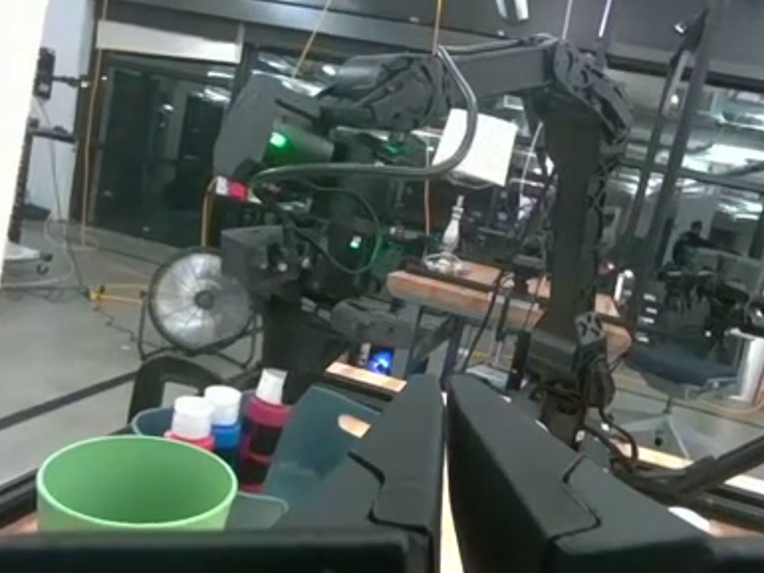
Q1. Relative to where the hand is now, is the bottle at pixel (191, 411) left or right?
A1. left

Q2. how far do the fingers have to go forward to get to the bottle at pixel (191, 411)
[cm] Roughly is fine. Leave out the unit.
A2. 29

